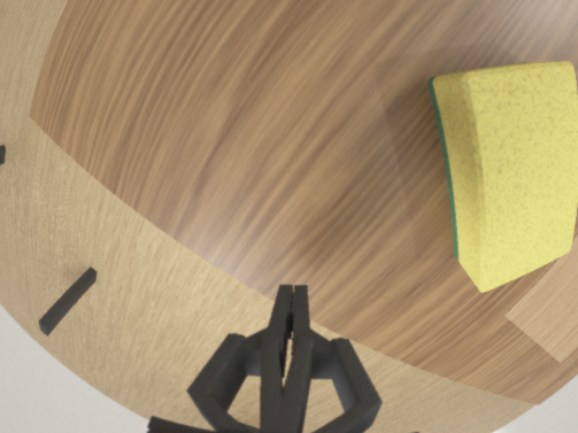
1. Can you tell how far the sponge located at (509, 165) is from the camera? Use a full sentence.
Measured from the camera, the sponge located at (509, 165) is 0.08 metres away.
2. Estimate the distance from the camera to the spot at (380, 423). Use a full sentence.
The camera is separated from the spot at (380, 423) by 2.03 metres.
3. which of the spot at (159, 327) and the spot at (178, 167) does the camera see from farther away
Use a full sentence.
Comparing the spot at (178, 167) and the spot at (159, 327), the more distant object is the spot at (159, 327).
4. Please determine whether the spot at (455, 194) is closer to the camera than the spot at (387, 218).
yes
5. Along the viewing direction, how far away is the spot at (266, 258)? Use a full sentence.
Judging by eye, the spot at (266, 258) is 0.16 metres from the camera.
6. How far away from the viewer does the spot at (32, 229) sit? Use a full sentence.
The estimated depth of the spot at (32, 229) from the camera is 1.45 metres.
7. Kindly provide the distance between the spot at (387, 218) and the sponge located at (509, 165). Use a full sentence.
The distance of the spot at (387, 218) from the sponge located at (509, 165) is about 0.07 metres.
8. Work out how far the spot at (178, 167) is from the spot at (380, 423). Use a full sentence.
The spot at (178, 167) and the spot at (380, 423) sit about 2.94 metres from each other.
